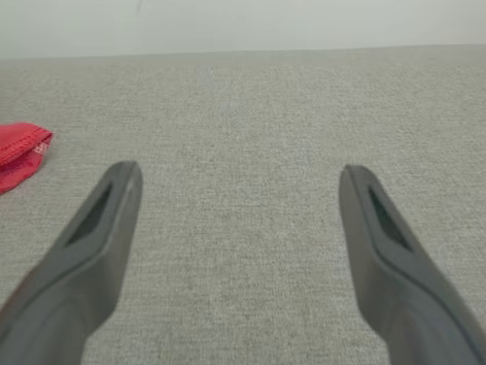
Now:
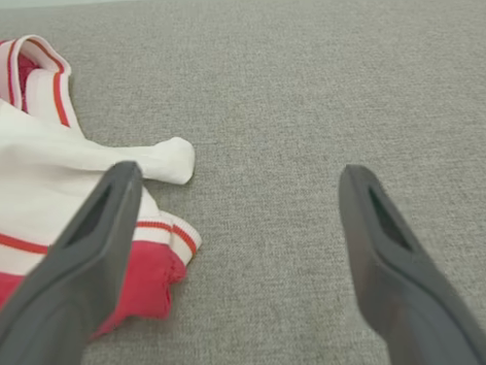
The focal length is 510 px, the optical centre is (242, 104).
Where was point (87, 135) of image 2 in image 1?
hidden
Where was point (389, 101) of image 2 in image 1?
[428, 168]
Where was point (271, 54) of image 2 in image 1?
[310, 115]
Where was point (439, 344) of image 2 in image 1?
on the gripper
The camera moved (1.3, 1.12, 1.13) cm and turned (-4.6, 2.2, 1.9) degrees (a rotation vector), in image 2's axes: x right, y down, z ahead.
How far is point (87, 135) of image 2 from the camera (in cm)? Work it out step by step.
Same point in image 1: hidden, so can't triangulate
Estimated depth ≈ 25.2 cm
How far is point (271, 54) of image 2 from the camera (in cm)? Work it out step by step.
Same point in image 1: (310, 115)
Lens distortion: small
Without the rotation = (310, 115) rotated by (4.6, -2.2, -1.9) degrees = (290, 72)
Disparity in x = 290 - 271 = 19 px
Pixels from centre = 290 - 242 = 48 px
Depth = (focal length × move right - pixels from centre × move ahead) / disparity = (510 × 1.3 - 48 × 1.13) / 19 = (663 - 54.24) / 19 = 608.76 / 19 = 32.0 cm
